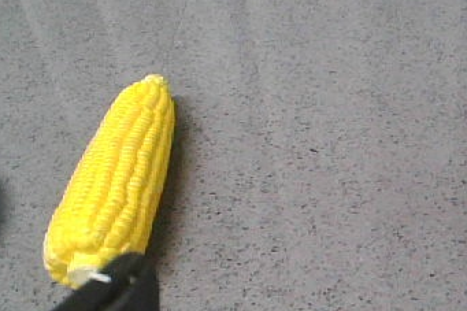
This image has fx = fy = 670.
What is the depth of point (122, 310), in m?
0.098
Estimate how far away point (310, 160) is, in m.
0.436
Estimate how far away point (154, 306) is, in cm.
11.2
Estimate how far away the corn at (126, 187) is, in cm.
36.5
